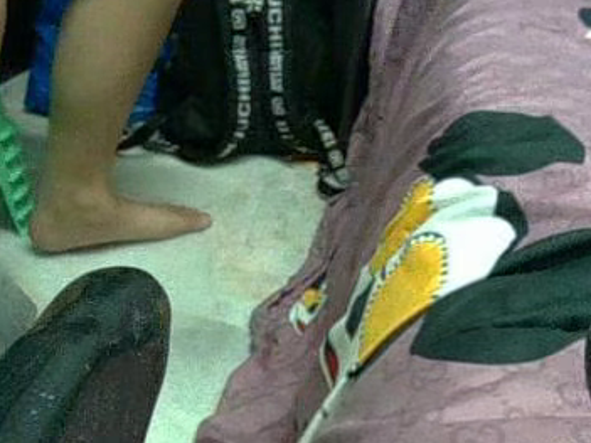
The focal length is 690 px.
Say the depth of the point at (x=81, y=179). Give it in centimetres.
Looks like 89.2 cm.
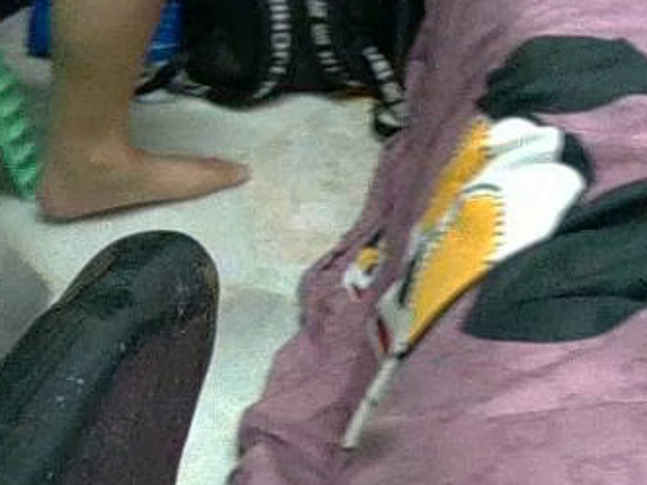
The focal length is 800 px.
Say the depth of the purple cloth near (x=605, y=417). Give it in centimetres.
Looks like 20.0 cm.
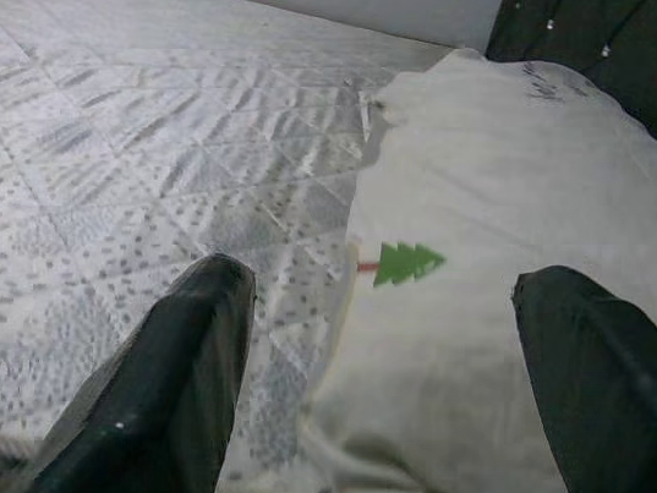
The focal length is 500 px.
Say the depth of the small green tree label near (x=408, y=263). Give it in centimetres.
Looks like 31.9 cm.
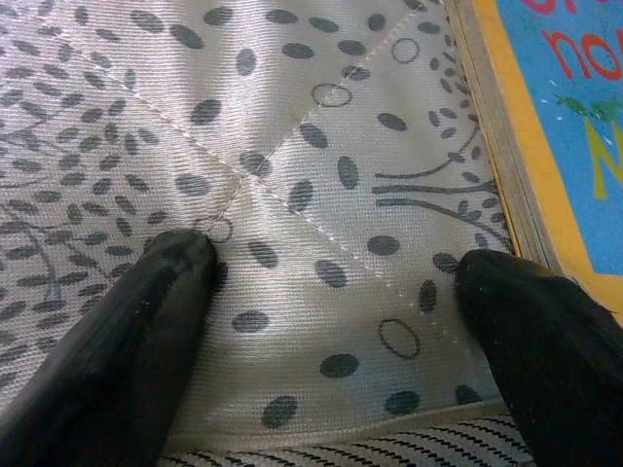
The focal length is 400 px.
Say the depth of the point at (x=387, y=84). Give it in centimetres.
Looks like 11.6 cm.
